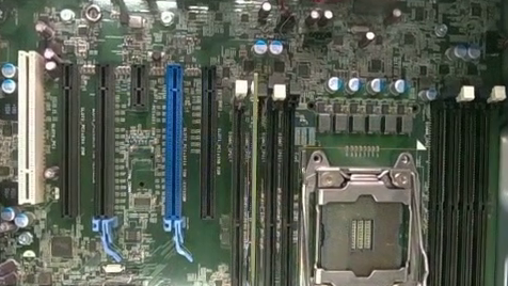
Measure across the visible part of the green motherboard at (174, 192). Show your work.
Physical span: about 26.2 cm
Edges: (0, 192), (431, 192)
Span in the image = 431 - 0 = 431 px
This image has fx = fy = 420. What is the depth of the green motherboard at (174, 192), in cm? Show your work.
Depth = focal length * physical span / span in the image = 420 * 26.2 / 431 = 25.5 cm
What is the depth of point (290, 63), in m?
0.257
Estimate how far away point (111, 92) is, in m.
0.246
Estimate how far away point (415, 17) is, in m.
0.262
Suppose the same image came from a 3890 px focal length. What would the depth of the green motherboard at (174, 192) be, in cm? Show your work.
Depth = focal length * physical span / span in the image = 3890 * 26.2 / 431 = 236.5 cm
